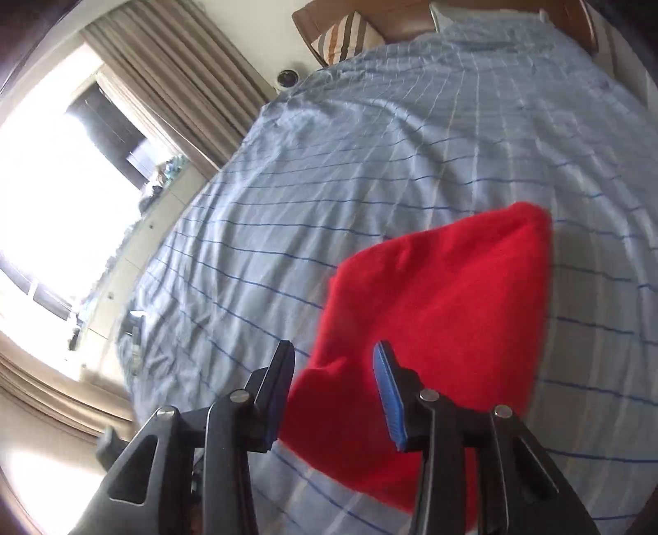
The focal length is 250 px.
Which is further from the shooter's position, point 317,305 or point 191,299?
point 191,299

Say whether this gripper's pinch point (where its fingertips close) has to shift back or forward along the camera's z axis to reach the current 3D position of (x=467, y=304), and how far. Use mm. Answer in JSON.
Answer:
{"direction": "forward", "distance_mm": 37}

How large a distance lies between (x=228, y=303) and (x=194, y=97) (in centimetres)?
194.5

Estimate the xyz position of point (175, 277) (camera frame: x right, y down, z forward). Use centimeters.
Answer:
(-37.5, -1.2, 52.5)

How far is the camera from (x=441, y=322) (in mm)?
173

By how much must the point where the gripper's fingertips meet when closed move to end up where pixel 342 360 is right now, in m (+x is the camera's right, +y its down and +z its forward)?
(0.007, 0.024, 0.058)

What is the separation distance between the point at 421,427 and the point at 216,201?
72.3cm

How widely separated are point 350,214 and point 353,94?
612mm

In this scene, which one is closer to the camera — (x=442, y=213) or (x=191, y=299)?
(x=442, y=213)

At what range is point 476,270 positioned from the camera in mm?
175

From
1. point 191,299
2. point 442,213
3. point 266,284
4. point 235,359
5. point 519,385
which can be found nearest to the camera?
point 519,385

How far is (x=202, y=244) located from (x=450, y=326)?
20.95 inches

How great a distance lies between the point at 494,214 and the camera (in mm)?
182

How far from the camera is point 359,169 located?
0.374 metres

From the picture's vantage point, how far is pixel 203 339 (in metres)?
0.346

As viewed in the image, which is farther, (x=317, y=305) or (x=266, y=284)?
(x=266, y=284)

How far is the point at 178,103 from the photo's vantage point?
125.1cm

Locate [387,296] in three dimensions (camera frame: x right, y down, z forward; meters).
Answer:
(0.048, 0.012, 0.212)

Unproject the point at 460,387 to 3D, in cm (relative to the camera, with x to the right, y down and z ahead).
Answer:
(8.3, 6.7, 13.7)

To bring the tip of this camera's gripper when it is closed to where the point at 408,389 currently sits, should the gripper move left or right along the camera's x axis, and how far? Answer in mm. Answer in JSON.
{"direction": "right", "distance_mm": 26}

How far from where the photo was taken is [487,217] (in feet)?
0.607

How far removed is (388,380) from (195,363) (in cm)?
33.9

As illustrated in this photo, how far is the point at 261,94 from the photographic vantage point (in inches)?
69.30

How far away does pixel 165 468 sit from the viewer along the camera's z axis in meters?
0.042

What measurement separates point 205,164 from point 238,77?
89.1 cm

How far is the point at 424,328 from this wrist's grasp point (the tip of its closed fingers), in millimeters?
85

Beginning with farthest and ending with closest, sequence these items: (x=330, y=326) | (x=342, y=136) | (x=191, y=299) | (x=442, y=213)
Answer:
(x=342, y=136)
(x=191, y=299)
(x=442, y=213)
(x=330, y=326)
